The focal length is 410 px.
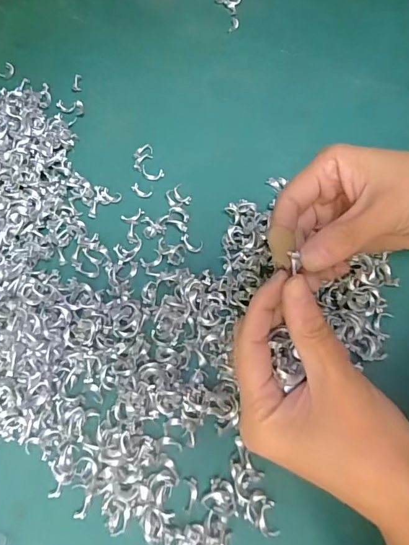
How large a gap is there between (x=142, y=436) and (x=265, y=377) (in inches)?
5.16

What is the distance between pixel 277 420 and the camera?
0.677ft

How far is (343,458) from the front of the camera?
0.656 ft

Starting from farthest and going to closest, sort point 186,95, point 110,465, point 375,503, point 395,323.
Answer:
point 186,95
point 395,323
point 110,465
point 375,503

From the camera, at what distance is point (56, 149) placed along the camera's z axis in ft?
1.158

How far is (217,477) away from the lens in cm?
30.6

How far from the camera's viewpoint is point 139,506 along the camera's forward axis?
11.69 inches

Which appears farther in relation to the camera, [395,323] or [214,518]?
[395,323]

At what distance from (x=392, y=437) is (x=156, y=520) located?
0.553 feet

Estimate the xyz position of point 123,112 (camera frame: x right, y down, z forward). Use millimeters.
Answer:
(-82, -162, 383)

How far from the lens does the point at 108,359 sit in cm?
31.9

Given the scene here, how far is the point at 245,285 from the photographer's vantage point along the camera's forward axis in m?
0.332

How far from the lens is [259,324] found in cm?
21.6

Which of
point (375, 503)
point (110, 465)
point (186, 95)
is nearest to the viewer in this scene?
point (375, 503)

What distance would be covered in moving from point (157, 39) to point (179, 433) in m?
0.386

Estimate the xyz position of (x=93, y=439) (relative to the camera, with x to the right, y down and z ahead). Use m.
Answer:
(-0.078, 0.109, 0.303)

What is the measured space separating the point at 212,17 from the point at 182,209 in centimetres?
24.9

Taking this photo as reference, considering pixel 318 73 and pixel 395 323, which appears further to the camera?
pixel 318 73

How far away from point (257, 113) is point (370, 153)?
191 millimetres

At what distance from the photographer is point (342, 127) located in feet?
1.282

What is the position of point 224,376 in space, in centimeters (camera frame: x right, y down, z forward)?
(1.2, 7.0, 31.8)

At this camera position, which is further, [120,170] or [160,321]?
[120,170]

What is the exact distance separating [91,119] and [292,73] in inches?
8.47
